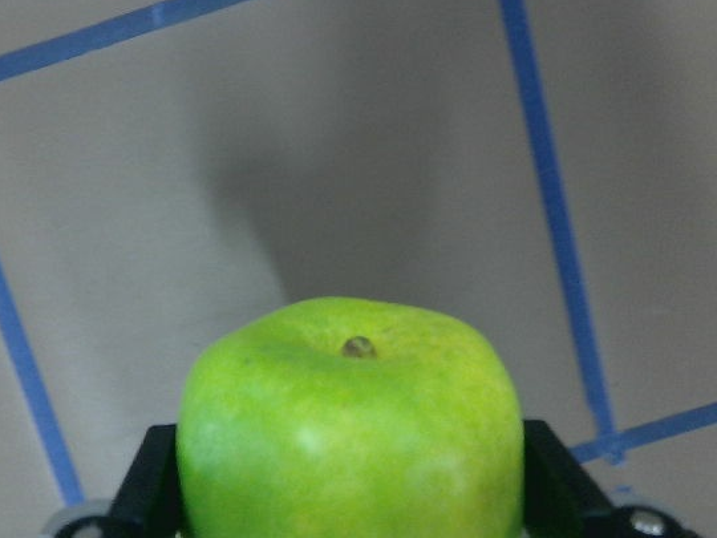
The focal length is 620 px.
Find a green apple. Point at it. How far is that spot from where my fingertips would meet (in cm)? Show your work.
Where the fingertips would meet: at (343, 442), depth ≈ 16.0 cm
Green apple: at (340, 417), depth ≈ 12.1 cm
Forward = object depth - fingertip depth = 12.1 - 16.0 = -3.9 cm
Right of the fingertips ≈ -0.4 cm
Down from the fingertips ≈ -1.9 cm
Straight-line distance = √(forward² + right² + down²) = √((-3.9)² + (-0.4)² + (-1.9)²) = 4.4 cm
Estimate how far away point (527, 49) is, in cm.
25.4
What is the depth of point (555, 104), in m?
0.26
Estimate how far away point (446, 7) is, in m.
0.25
